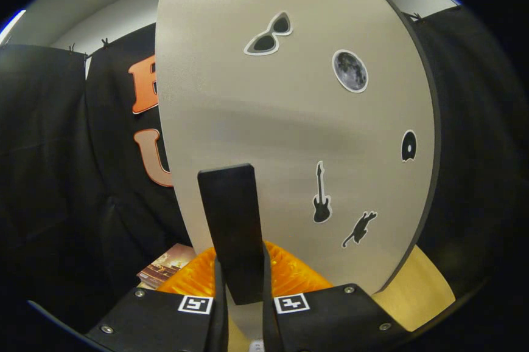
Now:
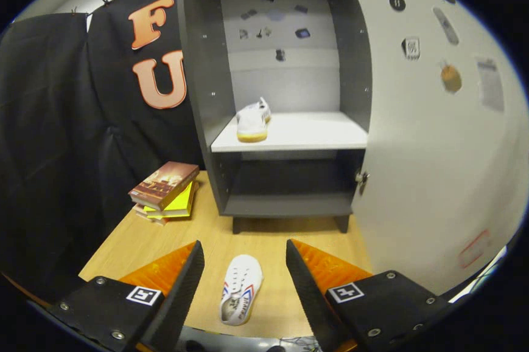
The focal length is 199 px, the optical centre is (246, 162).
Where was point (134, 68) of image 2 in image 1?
[136, 136]
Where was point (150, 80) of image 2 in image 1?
[153, 153]
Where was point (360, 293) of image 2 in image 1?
on the gripper
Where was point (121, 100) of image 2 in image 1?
[123, 166]
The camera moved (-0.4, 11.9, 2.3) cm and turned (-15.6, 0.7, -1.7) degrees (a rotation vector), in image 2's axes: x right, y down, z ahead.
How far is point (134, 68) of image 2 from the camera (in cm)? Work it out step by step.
Match in image 1: (136, 136)
Lens distortion: too large to triangulate
Depth by eye ≈ 68.4 cm
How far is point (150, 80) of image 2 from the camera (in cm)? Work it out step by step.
Match in image 1: (153, 153)
Lens distortion: too large to triangulate
Depth by eye ≈ 70.6 cm
